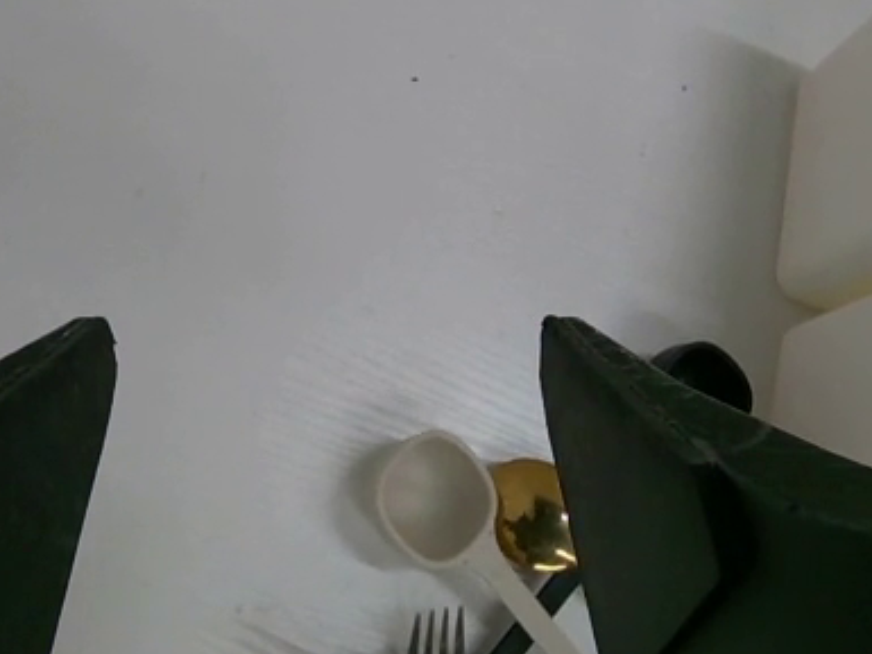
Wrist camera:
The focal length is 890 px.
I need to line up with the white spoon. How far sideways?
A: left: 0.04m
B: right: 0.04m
B: right: 0.04m
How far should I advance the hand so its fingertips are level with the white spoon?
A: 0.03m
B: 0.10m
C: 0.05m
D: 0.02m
C: 0.05m
